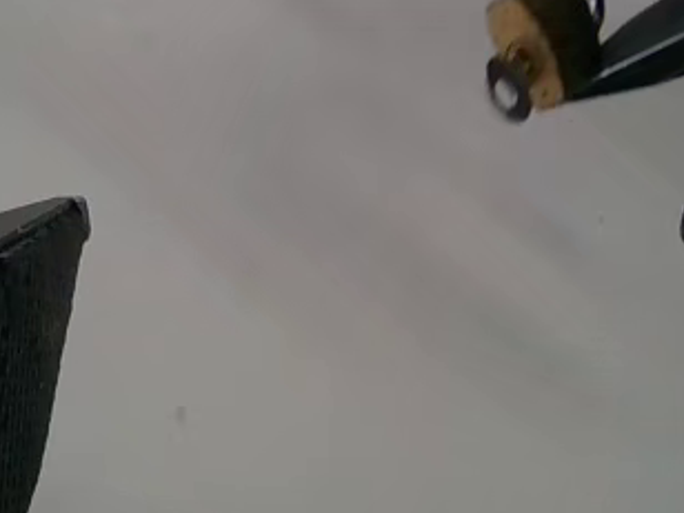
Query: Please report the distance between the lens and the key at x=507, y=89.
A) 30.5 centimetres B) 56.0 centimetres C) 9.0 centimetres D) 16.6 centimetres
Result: D
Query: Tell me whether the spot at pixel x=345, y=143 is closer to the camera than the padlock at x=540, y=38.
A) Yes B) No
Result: B
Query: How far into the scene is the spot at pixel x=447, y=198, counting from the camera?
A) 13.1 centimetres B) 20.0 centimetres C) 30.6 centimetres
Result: B
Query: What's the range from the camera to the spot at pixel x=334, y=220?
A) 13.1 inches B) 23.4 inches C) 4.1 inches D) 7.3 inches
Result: D
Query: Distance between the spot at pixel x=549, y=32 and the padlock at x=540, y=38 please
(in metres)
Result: 0.002 metres
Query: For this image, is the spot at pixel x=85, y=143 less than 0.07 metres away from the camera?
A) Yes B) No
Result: B
